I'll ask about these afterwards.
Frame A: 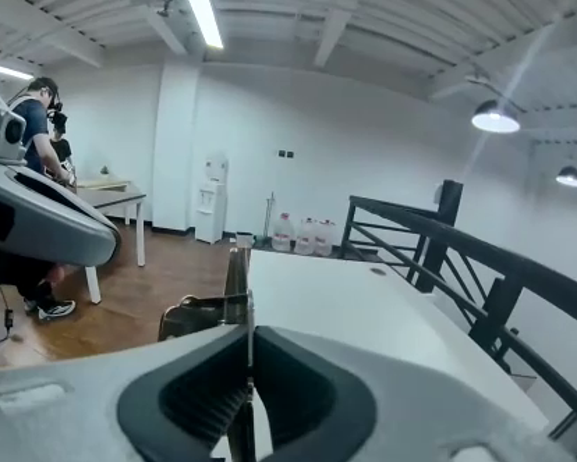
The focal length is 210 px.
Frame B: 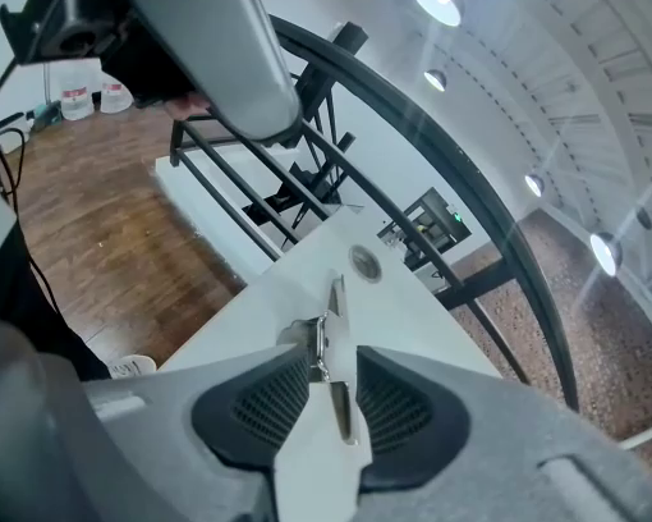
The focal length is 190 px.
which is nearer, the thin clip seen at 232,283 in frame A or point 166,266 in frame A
thin clip seen at 232,283 in frame A

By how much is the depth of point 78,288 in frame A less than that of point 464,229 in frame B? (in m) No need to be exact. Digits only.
3.7

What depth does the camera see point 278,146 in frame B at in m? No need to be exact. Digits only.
1.6

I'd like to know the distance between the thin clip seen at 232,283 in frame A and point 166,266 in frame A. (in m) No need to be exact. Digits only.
2.1

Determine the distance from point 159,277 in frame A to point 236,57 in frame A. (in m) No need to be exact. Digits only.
3.0

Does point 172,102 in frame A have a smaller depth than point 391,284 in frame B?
no

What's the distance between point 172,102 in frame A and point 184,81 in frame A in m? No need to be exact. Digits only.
0.3

